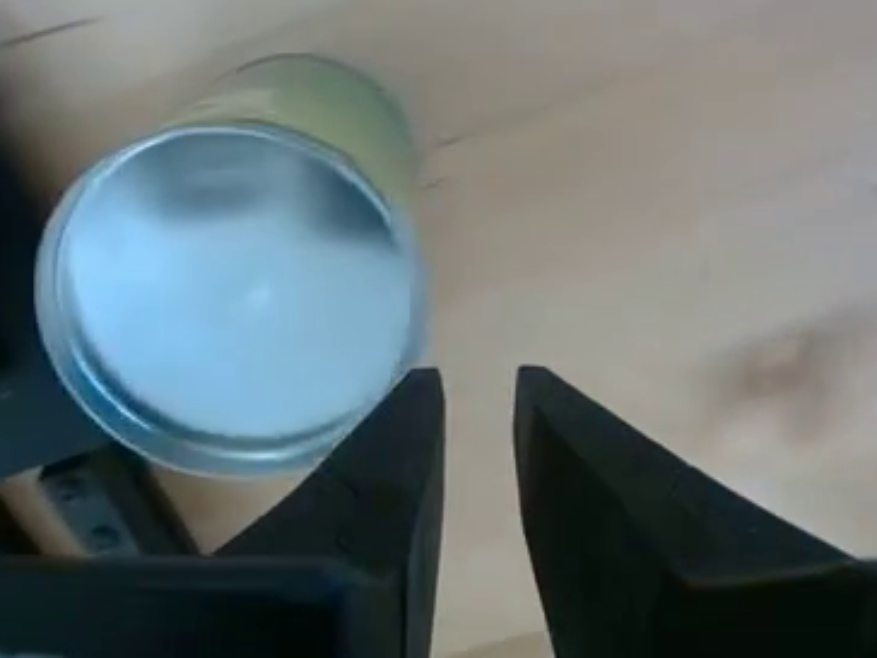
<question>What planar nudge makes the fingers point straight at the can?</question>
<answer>0.038 meters to the left and 0.008 meters up.</answer>
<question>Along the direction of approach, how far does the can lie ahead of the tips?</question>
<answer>Around 0.026 meters forward.</answer>
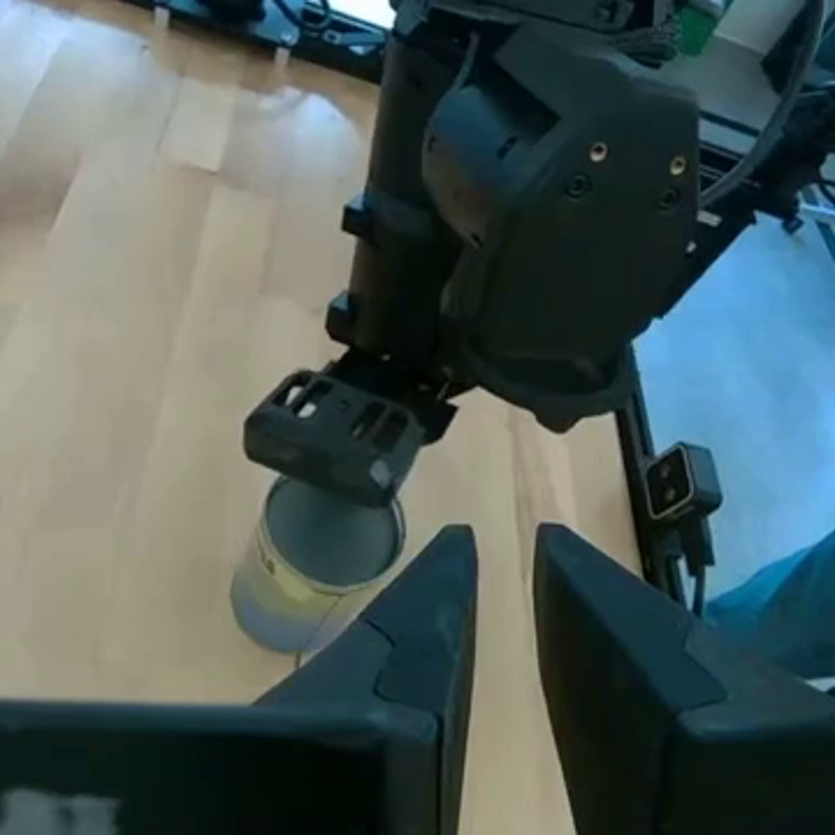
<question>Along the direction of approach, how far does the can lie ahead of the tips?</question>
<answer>Around 0.210 meters forward.</answer>
